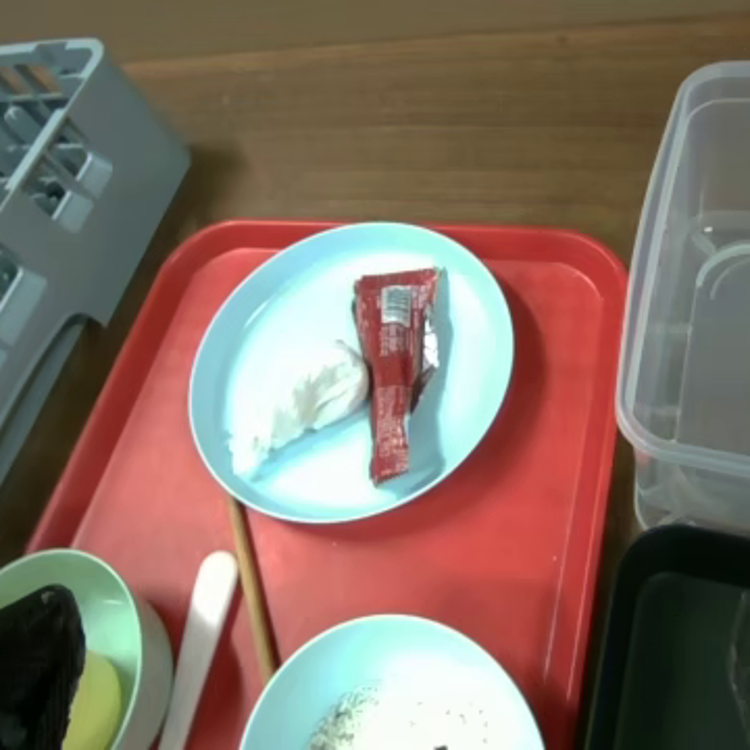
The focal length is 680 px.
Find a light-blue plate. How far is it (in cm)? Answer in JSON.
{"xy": [284, 313], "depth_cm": 41.4}
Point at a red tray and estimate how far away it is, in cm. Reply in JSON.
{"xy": [476, 559], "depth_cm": 32.0}
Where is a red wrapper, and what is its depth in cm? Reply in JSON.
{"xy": [396, 294], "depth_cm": 38.9}
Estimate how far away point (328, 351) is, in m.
0.39
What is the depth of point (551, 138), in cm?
43.5
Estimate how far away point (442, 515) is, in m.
0.33
